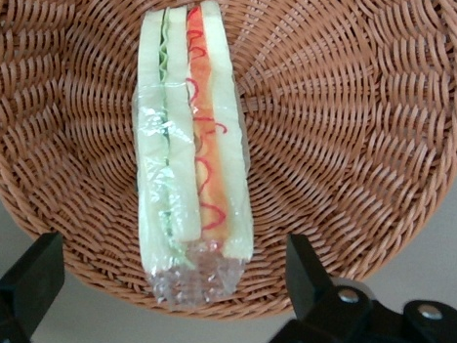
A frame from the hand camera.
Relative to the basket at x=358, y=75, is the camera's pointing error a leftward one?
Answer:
Yes
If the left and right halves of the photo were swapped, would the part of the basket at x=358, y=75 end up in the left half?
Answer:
Yes
